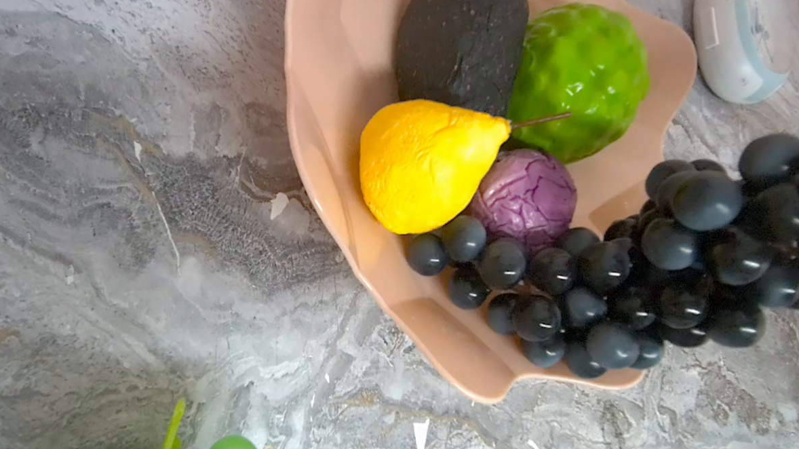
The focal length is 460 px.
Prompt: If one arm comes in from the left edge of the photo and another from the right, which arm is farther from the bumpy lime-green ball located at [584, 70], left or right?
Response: left

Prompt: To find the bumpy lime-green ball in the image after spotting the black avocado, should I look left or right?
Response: right

